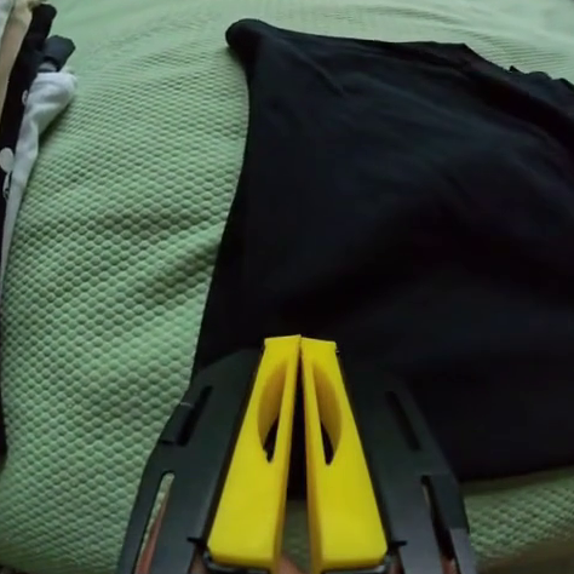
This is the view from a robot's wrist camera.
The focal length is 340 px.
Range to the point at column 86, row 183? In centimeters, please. 20.0
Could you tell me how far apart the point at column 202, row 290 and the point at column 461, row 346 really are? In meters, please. 0.143
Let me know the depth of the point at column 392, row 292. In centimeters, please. 17.7
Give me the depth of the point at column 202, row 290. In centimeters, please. 18.3
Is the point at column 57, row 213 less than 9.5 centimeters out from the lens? No.
